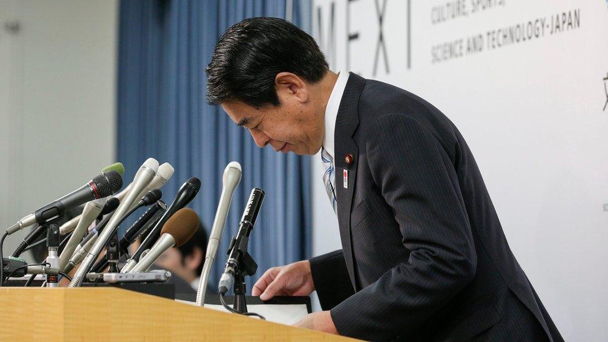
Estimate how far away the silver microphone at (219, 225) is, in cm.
395.9
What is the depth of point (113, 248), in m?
4.011
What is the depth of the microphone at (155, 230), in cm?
400.2
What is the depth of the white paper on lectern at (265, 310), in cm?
422.6
